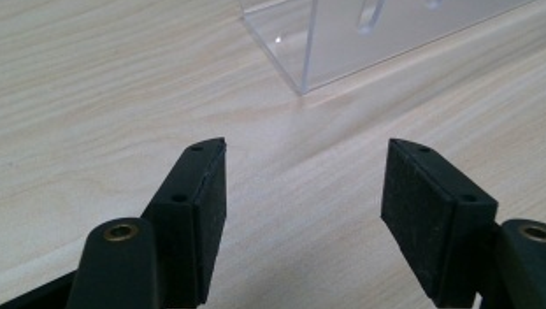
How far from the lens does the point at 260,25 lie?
0.20 metres

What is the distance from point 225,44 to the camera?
7.75 inches

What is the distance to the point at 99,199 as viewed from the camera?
0.489ft

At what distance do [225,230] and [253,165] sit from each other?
3.0 cm

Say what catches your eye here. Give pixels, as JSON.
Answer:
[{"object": "clear rack", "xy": [401, 21]}]

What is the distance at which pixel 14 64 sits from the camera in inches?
7.25

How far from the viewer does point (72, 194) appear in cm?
15.0

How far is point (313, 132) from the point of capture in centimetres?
17.0

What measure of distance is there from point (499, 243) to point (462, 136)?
112mm

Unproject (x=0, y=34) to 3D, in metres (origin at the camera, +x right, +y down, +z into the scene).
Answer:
(-0.136, -0.060, 0.194)

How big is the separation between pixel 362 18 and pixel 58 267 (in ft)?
0.49

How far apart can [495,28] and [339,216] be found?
0.15 m

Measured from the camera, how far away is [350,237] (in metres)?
0.14

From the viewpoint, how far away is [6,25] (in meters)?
0.20

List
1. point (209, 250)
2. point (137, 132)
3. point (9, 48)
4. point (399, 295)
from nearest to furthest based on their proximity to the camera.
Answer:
point (209, 250), point (399, 295), point (137, 132), point (9, 48)

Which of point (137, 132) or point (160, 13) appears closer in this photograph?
point (137, 132)

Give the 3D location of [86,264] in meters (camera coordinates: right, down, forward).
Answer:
(-0.032, 0.019, 0.064)

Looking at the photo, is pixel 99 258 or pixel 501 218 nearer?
pixel 99 258
